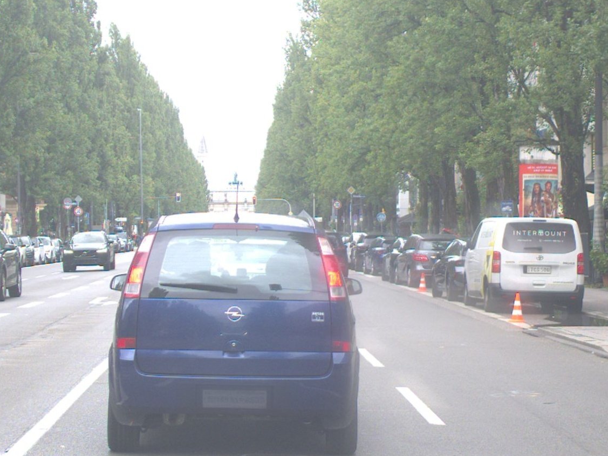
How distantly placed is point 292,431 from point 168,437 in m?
0.86

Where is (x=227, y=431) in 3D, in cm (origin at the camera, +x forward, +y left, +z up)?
(1130, 47, -124)

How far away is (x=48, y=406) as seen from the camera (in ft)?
51.5

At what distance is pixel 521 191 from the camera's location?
69.3 metres

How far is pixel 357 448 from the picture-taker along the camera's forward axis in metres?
11.7

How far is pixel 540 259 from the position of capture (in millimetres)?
35370

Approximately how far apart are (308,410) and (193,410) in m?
0.71

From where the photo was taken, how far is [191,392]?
11.4 metres

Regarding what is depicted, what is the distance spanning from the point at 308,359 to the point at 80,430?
309 cm

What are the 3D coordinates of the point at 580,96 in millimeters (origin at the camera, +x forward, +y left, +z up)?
(55714, -8276, 3910)

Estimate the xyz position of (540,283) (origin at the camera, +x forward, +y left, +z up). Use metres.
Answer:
(35.40, -4.52, -1.05)

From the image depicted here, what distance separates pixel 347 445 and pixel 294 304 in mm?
951

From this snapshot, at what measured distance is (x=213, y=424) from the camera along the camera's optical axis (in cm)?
1128

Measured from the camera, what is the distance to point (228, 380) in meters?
11.3

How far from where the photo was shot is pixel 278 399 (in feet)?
37.1

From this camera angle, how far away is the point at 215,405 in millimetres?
11312
